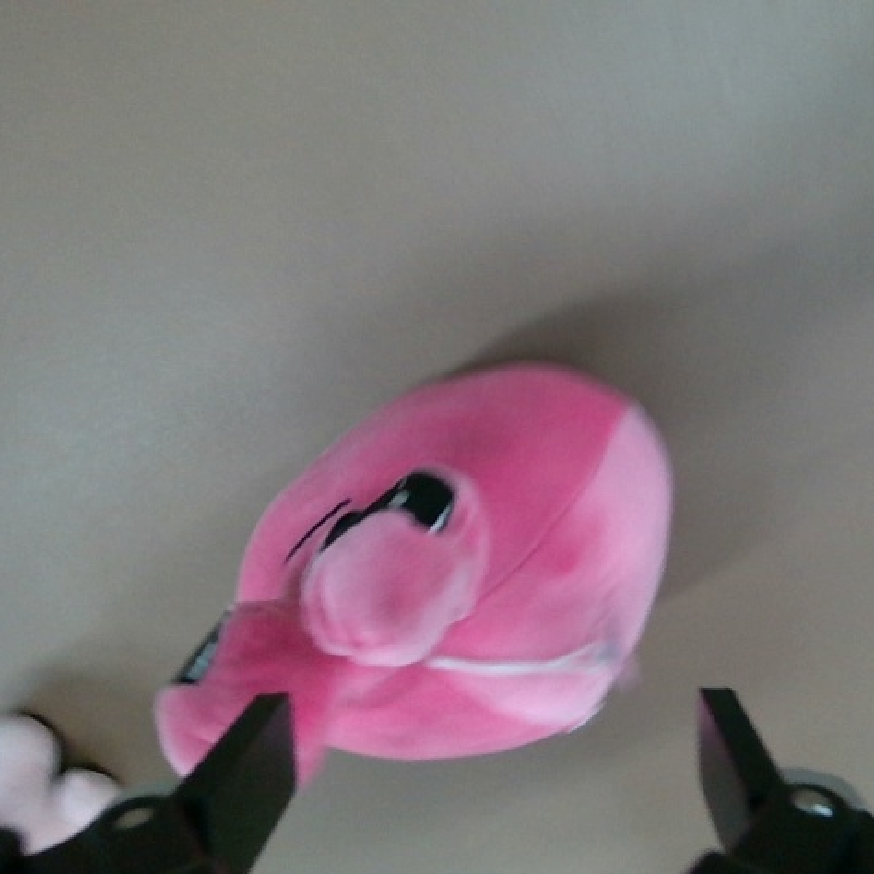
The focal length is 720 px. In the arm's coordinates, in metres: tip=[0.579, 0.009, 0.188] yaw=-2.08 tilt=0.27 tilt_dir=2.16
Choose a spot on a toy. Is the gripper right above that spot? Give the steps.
Toy: pixel (448, 585)
Where the gripper would land: (533, 565)
Offset right in the picture ≈ -0.021 m
Offset up in the picture ≈ 0.005 m (measured parallel to the ground, though from here the point appears below the landing spot)
Picture right, in the arm's axes = (cos(yaw), sin(yaw)) = (cos(-2.08), sin(-2.08)) = (-0.487, -0.873)
Picture up, in the arm's axes = (-sin(yaw), cos(yaw)) = (0.873, -0.487)
Move = offset right × picture right + offset up × picture up = -0.021 × (-0.487, -0.873) + 0.005 × (0.873, -0.487) = (0.015, 0.016) m
Goal = tip + move = (0.579, 0.009) + (0.015, 0.016) = (0.594, 0.025) m
Length of the move = √(0.015² + 0.016²) = 0.022 m
Lined up (within 0.02 m)? 0.022 ≥ 0.02, so no
